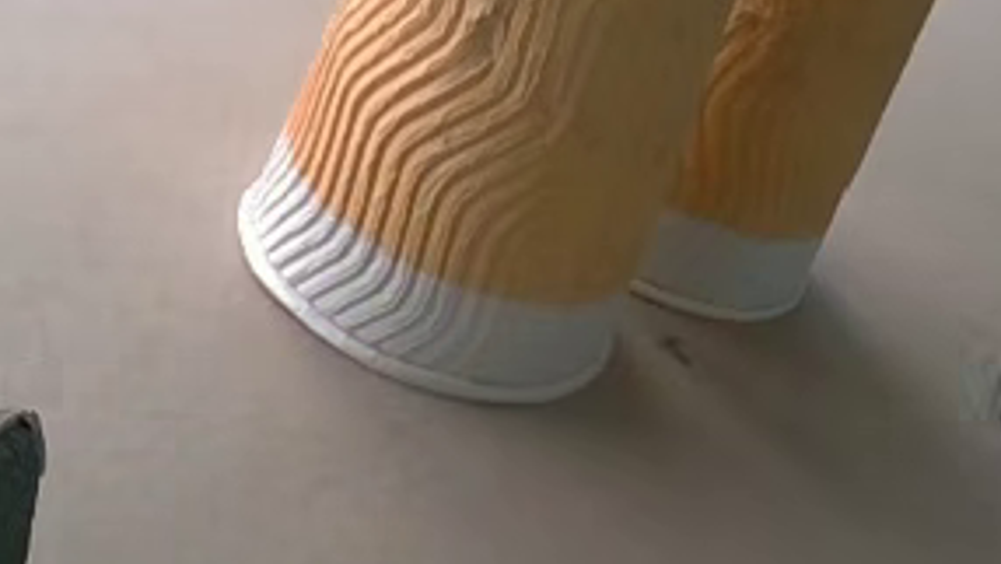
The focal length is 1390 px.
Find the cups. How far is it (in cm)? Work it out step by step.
Location: (488, 82)
Edge pixels: (340, 8), (673, 172)
Apparent span = sqrt((673 - 340)^2 + (172 - 8)^2) = 371 px
Real span: about 6.0 cm
Depth = focal length * real span / apparent span = 1390 * 6.0 / 371 = 22.5 cm
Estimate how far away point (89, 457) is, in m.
0.18
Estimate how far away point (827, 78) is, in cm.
26.3
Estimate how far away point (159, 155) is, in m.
0.25
